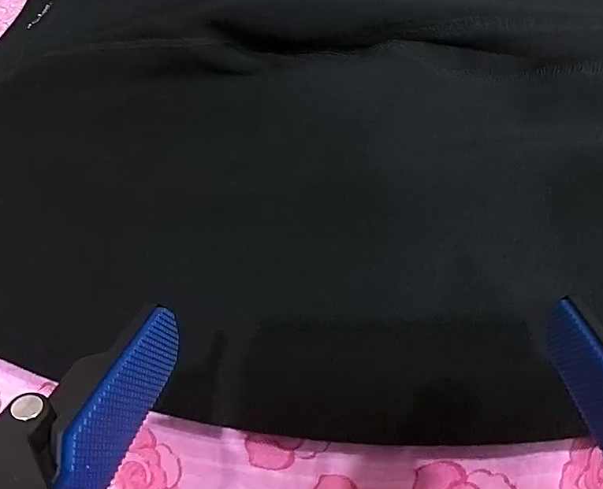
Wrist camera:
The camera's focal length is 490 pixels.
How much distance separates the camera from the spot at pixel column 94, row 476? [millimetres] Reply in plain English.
The distance between the lens and the spot at pixel column 94, row 476 is 77 mm.
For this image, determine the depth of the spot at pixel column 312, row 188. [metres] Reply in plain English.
Relative to the camera, the spot at pixel column 312, row 188 sits at a depth of 0.193 m.
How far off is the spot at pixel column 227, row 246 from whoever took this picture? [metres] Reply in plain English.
The range from the camera to the spot at pixel column 227, row 246 is 0.186 m.
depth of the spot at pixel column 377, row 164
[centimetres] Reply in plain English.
The distance between the lens and the spot at pixel column 377, row 164 is 19.4 cm.
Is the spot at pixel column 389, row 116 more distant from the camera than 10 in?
nope
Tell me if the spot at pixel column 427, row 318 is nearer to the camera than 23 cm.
yep
